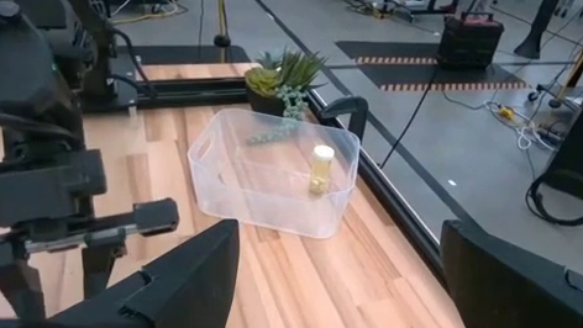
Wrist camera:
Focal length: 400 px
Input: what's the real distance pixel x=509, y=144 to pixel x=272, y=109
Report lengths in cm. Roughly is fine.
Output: About 223 cm, straight-line.
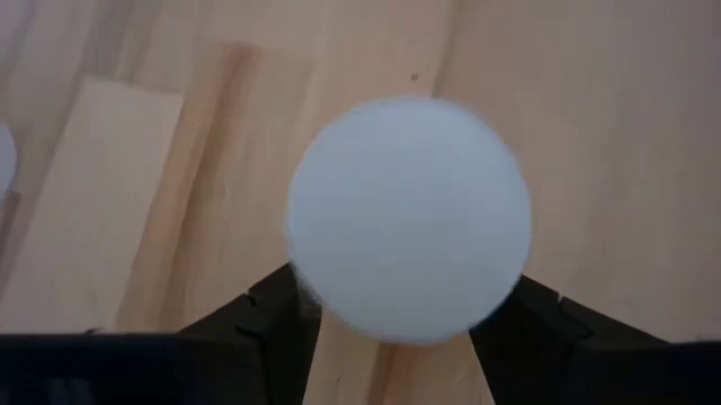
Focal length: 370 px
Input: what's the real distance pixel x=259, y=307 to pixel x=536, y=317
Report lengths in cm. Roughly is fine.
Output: About 5 cm, straight-line.
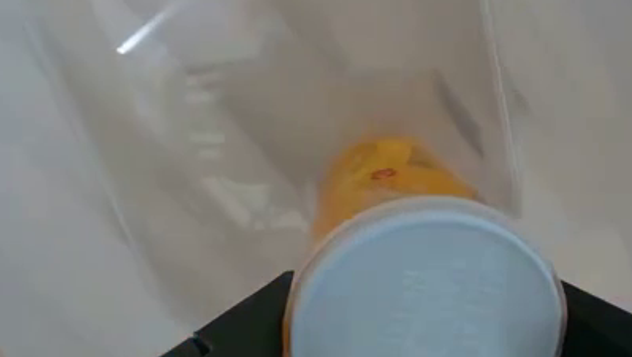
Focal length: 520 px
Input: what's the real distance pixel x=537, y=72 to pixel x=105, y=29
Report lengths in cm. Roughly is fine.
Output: About 12 cm, straight-line.
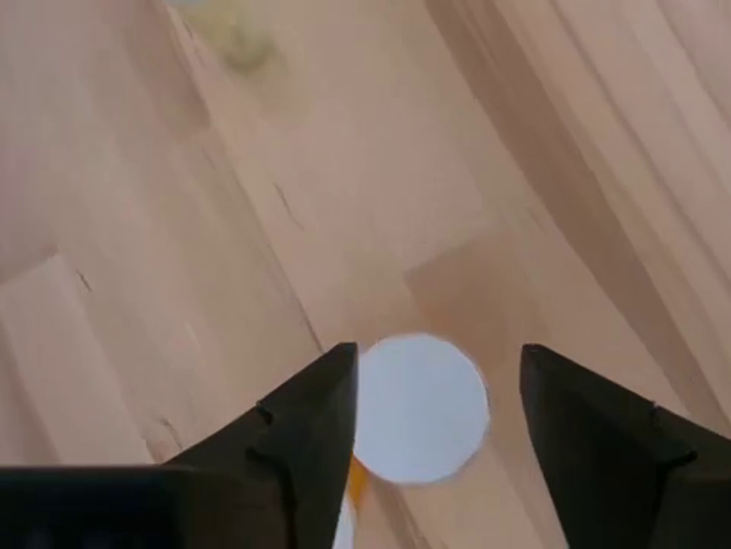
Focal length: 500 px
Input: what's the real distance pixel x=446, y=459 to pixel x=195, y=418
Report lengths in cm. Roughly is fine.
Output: About 13 cm, straight-line.
